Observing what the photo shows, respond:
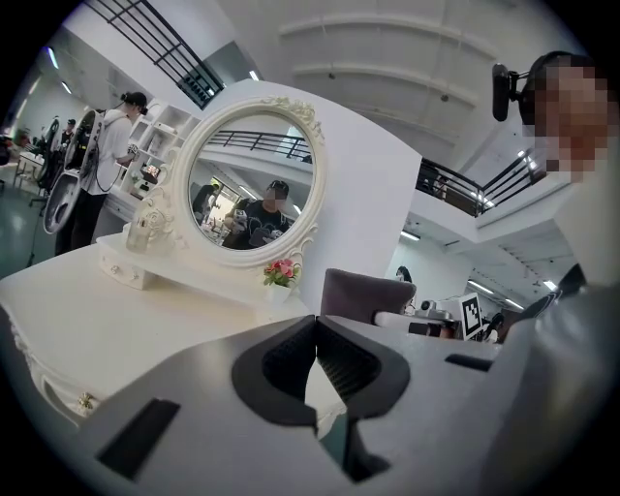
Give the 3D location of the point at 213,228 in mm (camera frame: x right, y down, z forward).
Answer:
(-349, -60, 463)

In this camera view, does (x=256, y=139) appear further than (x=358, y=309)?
Yes

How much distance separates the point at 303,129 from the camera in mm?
519

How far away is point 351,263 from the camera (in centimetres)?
73.2

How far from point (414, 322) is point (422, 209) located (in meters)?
2.71

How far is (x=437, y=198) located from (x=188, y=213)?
349.3cm

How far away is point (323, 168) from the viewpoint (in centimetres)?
58.3

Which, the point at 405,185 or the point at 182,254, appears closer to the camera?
the point at 182,254

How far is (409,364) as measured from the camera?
0.04m

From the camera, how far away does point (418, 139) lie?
353.5 centimetres

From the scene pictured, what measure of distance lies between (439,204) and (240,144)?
298.3 cm

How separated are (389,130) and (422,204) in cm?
368.9

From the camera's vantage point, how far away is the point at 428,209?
6.830 feet

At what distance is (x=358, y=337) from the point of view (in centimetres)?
7.2

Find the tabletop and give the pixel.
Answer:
[87,315]

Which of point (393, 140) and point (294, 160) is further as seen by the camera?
point (393, 140)

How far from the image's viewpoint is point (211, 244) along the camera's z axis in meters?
0.44

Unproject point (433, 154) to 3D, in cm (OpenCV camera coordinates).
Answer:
(409.1, -304.5, 359.7)
